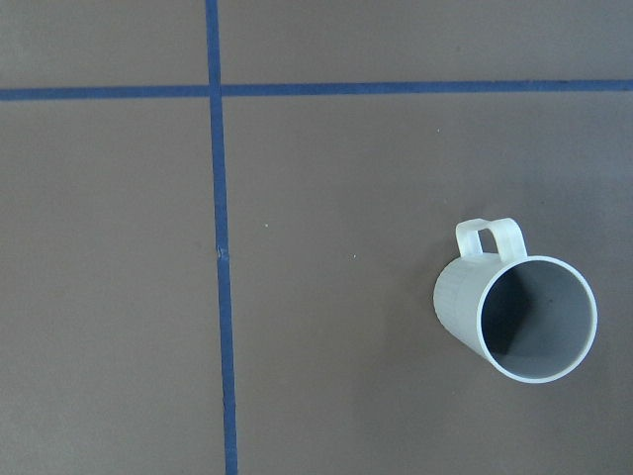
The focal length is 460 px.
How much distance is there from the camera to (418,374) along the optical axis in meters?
0.394

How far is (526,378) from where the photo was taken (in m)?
0.303

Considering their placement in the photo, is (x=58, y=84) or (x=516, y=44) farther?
(x=516, y=44)

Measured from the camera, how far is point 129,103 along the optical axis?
0.370m

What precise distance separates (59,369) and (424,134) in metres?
0.357

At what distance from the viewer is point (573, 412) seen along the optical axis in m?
0.405

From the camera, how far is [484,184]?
394 millimetres

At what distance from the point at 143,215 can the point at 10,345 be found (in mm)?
150

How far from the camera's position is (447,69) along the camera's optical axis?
0.389 metres

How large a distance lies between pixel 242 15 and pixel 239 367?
0.290 m

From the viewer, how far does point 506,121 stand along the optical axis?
39.4 cm

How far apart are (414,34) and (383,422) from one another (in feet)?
1.081

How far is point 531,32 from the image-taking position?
1.289ft

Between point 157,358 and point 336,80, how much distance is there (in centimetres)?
27.3

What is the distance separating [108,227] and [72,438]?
6.91 inches

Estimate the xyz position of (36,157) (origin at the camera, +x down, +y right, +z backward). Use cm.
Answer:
(-6.6, -22.4, -36.6)

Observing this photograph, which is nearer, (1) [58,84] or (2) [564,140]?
(1) [58,84]

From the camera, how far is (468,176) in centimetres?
39.3

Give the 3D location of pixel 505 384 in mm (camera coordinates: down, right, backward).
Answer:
(126, 165, -400)

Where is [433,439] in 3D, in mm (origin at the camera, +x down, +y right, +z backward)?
(172, 101, -397)
